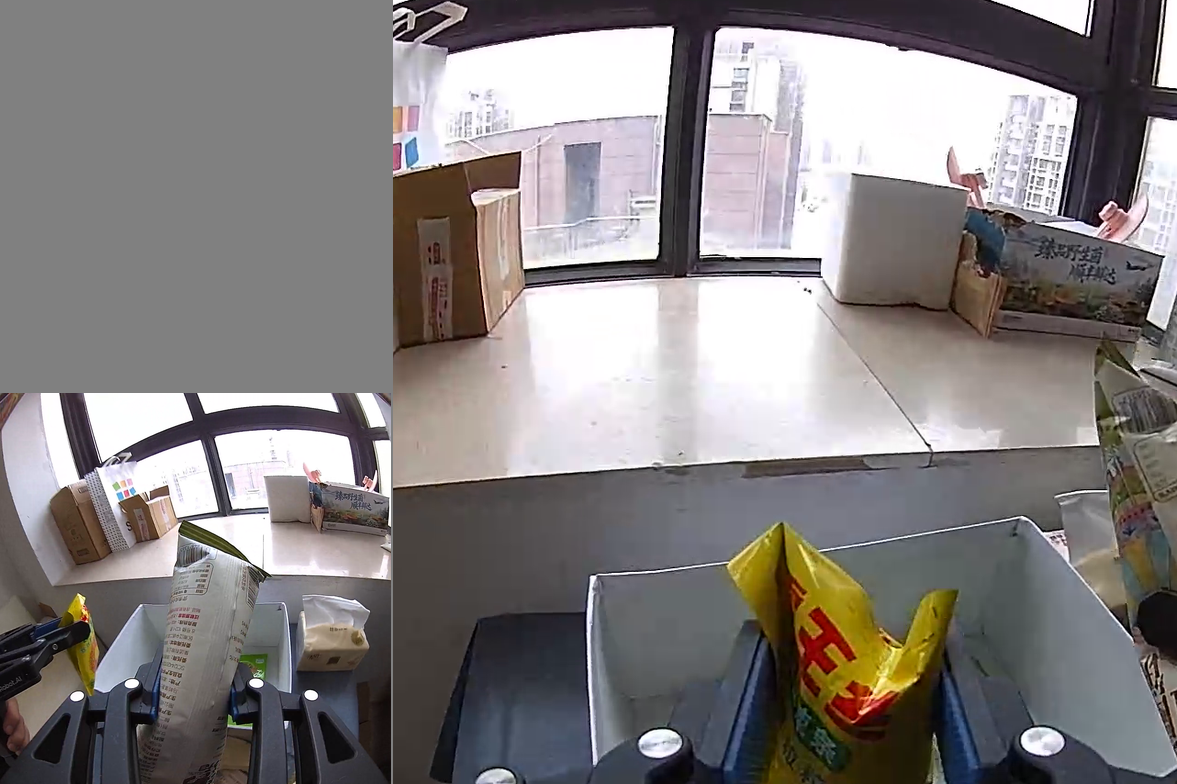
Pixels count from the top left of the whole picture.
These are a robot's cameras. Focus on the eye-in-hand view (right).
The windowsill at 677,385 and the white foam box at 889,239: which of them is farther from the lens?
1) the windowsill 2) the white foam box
2)
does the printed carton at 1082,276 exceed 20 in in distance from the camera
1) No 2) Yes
2)
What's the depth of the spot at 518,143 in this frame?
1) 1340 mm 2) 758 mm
2)
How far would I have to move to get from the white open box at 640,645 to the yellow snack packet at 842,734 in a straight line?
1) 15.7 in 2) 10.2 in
2)
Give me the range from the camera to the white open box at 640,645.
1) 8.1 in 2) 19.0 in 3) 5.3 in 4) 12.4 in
4)
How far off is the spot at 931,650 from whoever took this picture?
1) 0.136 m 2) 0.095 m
2)
